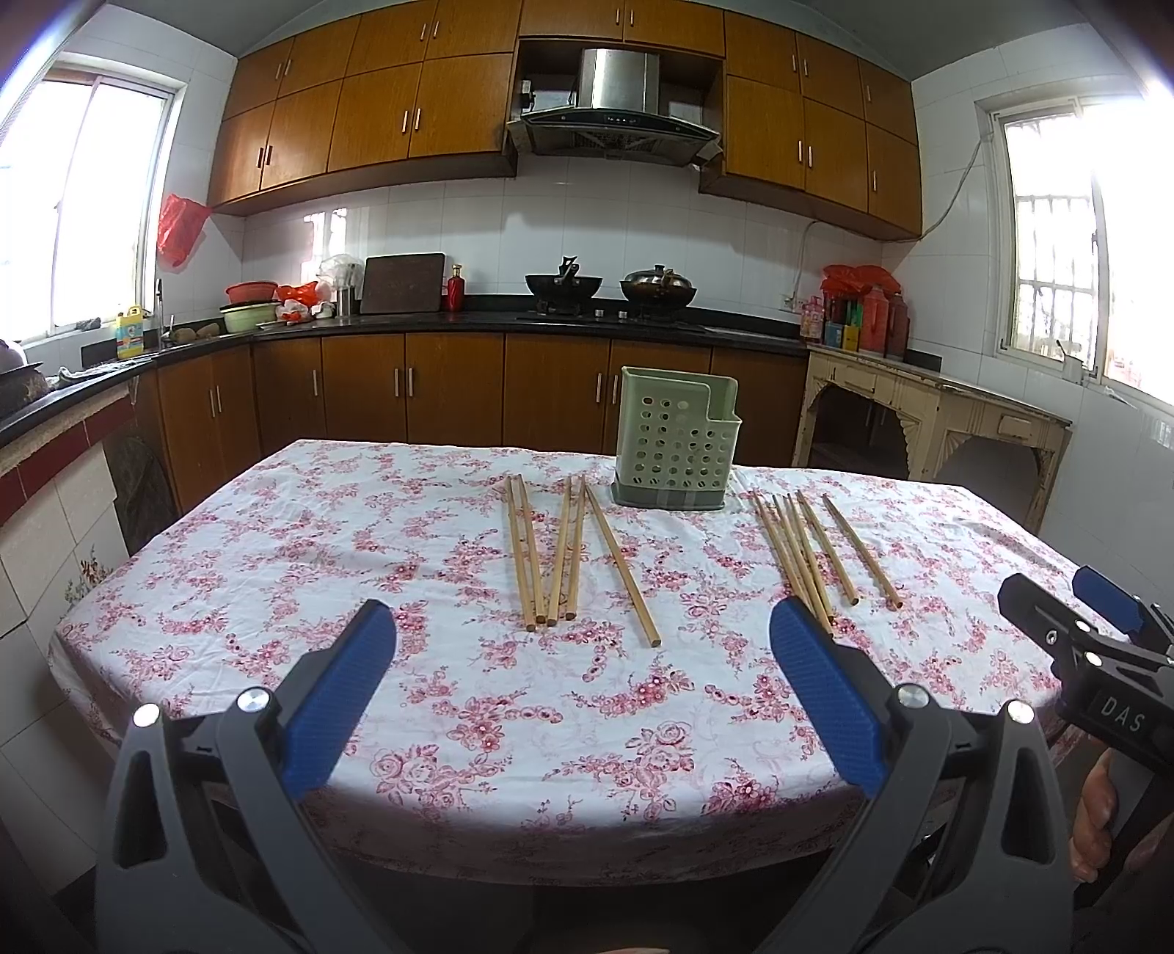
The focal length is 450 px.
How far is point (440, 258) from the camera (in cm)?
188.1
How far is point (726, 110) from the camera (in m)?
1.36
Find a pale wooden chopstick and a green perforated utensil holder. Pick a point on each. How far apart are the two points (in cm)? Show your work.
Pale wooden chopstick: pixel (821, 534), depth ~ 44.7 cm
Green perforated utensil holder: pixel (679, 422), depth ~ 45.5 cm
Difference across the image ~ 20.3 cm
Depth difference = 45.5 - 44.7 = 0.8 cm
Distance = sqrt(difference across the image**2 + depth difference**2) = sqrt(20.3**2 + 0.8**2) = 20.3 cm
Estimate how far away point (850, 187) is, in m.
1.47
